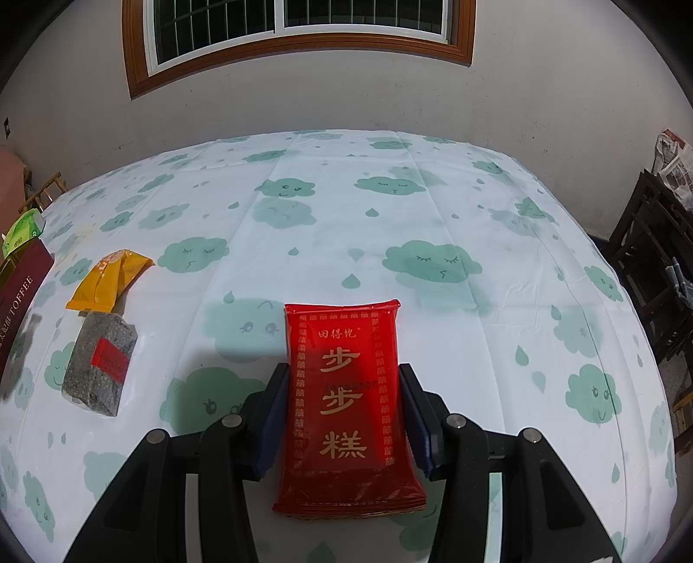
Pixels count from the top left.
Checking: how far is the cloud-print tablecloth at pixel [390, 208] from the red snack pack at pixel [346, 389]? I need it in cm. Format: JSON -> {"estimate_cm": 17.7}
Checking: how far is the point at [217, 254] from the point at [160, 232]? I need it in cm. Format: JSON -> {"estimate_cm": 9.3}
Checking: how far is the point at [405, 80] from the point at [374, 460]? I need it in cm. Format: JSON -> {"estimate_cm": 116.1}
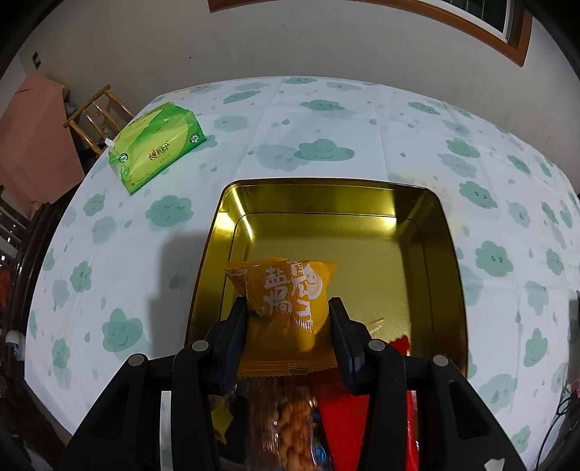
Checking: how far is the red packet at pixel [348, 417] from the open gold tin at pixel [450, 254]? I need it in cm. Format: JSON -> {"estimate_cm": 12.8}
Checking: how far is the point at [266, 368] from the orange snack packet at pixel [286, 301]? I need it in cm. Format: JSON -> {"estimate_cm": 3.5}
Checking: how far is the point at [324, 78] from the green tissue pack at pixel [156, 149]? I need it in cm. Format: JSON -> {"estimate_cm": 35.4}
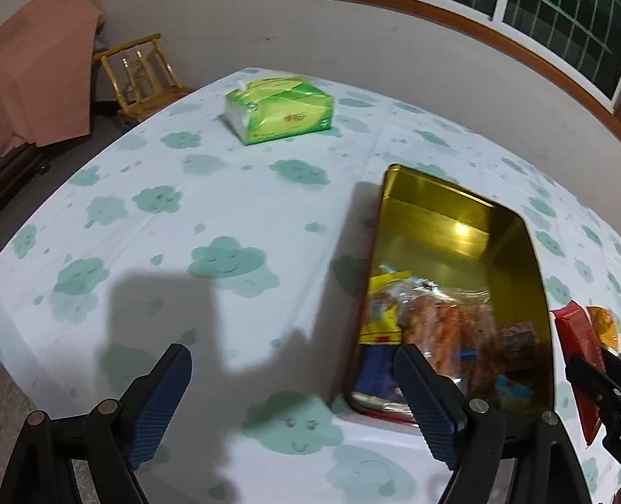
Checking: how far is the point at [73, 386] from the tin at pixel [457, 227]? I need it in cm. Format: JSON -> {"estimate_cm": 40.9}
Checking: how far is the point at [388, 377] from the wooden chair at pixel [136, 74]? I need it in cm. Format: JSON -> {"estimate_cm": 172.7}
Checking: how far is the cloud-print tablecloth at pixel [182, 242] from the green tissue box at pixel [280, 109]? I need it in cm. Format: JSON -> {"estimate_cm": 21.8}
